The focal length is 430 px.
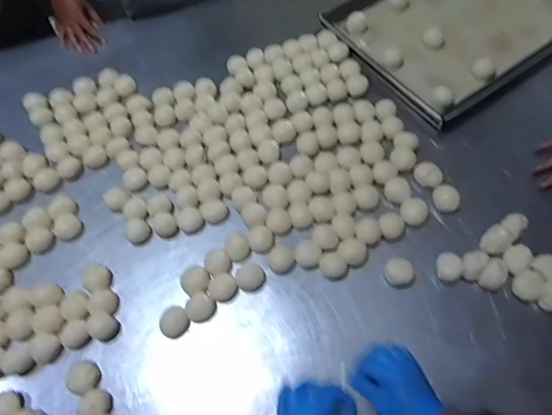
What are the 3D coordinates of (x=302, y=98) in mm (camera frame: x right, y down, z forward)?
(54, -220, 856)

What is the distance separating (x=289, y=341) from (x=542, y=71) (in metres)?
0.718

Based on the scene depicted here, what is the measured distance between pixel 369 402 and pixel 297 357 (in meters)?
0.118

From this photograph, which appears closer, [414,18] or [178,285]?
[178,285]

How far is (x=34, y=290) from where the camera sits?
70.4cm

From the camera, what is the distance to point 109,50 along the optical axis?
3.251 ft

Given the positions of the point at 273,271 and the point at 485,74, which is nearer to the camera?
the point at 273,271

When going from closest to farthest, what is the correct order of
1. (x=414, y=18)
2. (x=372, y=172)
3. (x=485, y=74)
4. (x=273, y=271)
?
(x=273, y=271)
(x=372, y=172)
(x=485, y=74)
(x=414, y=18)

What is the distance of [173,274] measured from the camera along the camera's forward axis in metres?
0.707

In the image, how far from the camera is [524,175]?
0.756 metres

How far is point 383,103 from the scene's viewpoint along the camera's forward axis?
32.50 inches

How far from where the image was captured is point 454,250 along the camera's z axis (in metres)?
0.710

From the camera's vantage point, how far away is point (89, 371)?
0.643 metres

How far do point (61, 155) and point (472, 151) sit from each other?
0.788 m

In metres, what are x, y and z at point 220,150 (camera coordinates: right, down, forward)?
(-0.104, -0.107, 0.798)

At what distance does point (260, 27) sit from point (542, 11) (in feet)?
2.099

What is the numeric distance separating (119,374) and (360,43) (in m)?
0.793

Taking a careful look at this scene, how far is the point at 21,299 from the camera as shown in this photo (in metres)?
0.696

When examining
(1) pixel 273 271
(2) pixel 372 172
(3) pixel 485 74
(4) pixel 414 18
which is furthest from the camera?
(4) pixel 414 18

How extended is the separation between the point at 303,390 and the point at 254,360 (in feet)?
0.297

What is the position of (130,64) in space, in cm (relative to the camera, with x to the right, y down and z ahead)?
(-34.7, -33.9, 101.2)

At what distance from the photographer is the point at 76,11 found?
973 millimetres

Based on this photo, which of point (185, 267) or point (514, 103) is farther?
point (514, 103)
